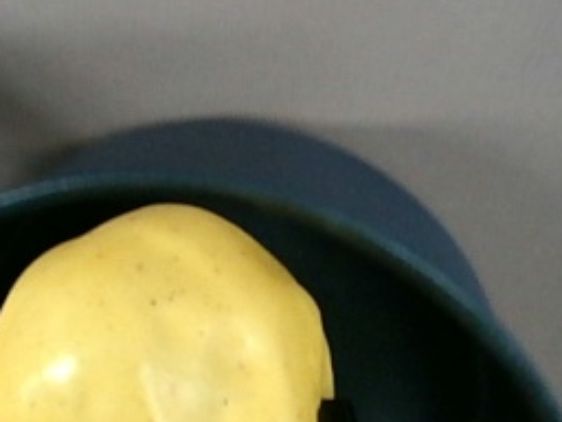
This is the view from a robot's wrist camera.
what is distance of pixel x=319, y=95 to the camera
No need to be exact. I'd say 23 cm.
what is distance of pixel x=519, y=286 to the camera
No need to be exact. I'd say 24 cm.
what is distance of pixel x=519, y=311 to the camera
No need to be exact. I'd say 24 cm.
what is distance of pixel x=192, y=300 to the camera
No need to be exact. I'd say 13 cm.
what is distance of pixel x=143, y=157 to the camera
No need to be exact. I'd say 20 cm.
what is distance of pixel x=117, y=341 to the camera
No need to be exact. I'd say 13 cm.
